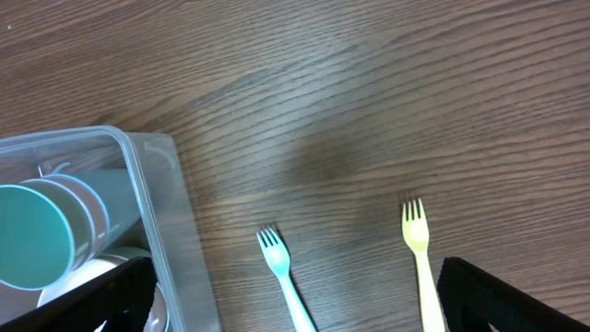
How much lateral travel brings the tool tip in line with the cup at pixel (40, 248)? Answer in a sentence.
Relative to the jaws, the side-to-side position of the cup at pixel (40, 248) is 18.2 cm to the left.
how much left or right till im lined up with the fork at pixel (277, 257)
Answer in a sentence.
For the fingers to line up with the fork at pixel (277, 257), the hand should shift 1.6 cm to the left.
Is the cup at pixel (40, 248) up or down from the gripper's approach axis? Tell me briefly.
Move down.
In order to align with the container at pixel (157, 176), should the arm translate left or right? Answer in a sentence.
The lateral correction needed for the container at pixel (157, 176) is to the left.
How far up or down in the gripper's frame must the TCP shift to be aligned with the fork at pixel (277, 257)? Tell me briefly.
Move the gripper 14.8 cm down.
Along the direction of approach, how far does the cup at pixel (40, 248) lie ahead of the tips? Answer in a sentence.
The cup at pixel (40, 248) lies ahead of the gripper tips, along the gripper axis, by 9.5 cm.
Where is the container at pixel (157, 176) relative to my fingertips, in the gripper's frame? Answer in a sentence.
It's 11.7 cm to the left, 4.4 cm down and 15.5 cm forward.
